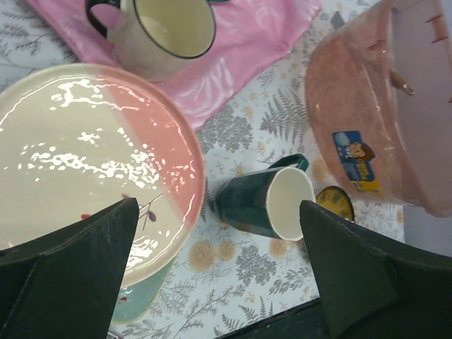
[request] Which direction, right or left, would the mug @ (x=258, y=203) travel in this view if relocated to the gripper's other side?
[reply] left
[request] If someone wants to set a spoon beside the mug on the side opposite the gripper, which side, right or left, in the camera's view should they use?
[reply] right
